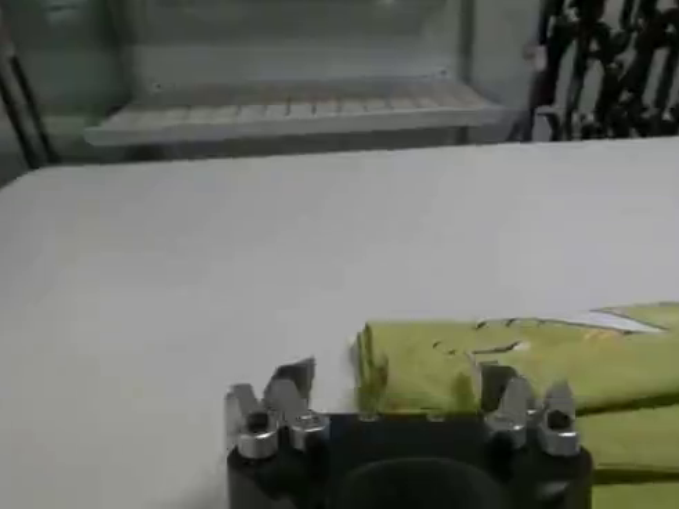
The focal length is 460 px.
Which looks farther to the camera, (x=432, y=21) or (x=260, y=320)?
(x=432, y=21)

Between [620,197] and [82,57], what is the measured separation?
3.655 ft

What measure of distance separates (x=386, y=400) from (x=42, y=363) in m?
0.20

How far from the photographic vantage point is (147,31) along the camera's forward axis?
1221mm

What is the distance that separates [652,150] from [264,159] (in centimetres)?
47.9

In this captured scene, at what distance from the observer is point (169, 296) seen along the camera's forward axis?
1.066 feet

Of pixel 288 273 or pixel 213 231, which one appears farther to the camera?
pixel 213 231

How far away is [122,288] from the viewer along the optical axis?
0.34 metres

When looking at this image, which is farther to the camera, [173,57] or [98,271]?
[173,57]

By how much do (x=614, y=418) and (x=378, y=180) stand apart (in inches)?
13.20

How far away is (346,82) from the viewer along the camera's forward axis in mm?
1262

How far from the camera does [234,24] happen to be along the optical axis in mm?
1219

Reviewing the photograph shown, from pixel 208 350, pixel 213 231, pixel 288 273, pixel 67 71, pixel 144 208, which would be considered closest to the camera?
pixel 208 350

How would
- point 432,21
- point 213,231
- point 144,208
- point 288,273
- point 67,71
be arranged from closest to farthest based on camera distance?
1. point 288,273
2. point 213,231
3. point 144,208
4. point 67,71
5. point 432,21

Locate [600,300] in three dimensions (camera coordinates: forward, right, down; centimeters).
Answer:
(29.0, 17.3, 3.1)

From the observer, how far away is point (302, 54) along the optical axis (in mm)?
1263

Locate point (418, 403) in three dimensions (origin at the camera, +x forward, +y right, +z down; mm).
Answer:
(218, 38, 72)

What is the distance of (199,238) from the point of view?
397mm

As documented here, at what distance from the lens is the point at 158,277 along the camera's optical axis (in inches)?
13.68

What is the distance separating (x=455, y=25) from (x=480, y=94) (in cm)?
26.8

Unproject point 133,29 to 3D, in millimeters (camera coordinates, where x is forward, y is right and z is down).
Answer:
(1217, -533, -583)

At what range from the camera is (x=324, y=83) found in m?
1.27

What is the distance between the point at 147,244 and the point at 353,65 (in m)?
1.05
